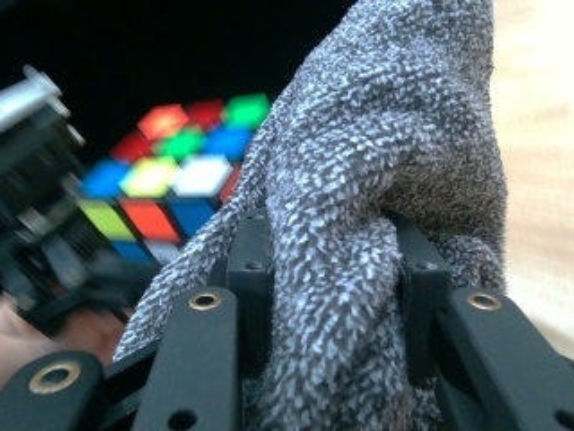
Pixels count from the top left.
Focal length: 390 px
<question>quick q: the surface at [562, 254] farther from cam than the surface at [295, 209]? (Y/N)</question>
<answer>Y</answer>
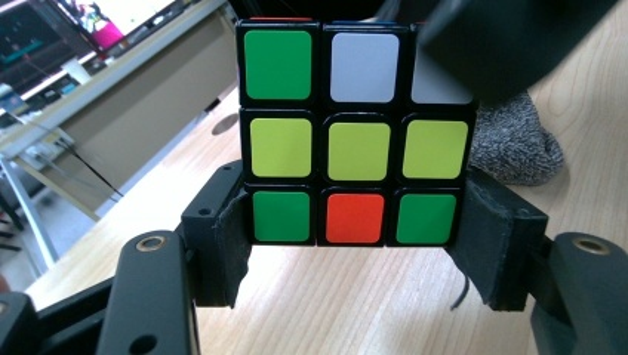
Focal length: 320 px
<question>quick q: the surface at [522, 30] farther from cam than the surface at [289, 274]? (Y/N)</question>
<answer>N</answer>
